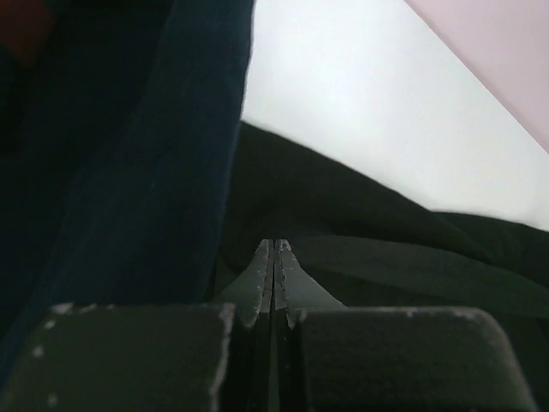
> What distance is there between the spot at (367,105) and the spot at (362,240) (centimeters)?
12.9 cm.
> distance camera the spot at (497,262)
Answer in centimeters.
42.3 cm.
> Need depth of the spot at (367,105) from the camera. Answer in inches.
12.2 in.
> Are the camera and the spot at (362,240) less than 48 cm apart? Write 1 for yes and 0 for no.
1
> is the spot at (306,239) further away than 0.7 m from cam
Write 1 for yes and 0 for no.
0
